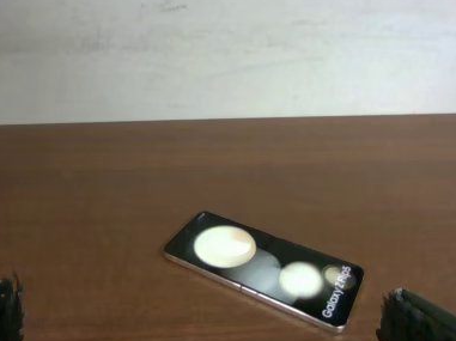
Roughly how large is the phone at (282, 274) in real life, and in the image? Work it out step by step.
Actual size ~ 16.7 cm
Edge pixels: (177, 235), (354, 301)
Apparent size = sqrt((354 - 177)**2 + (301 - 235)**2) = 189 px
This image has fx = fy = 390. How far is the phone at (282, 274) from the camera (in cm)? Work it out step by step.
Depth = focal length * actual size / apparent size = 390 * 16.7 / 189 = 34.5 cm
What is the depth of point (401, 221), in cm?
39.0
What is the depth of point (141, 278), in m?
0.34
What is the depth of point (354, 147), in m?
0.53
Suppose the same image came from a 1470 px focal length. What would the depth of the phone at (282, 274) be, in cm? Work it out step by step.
Depth = focal length * actual size / apparent size = 1470 * 16.7 / 189 = 129.9 cm
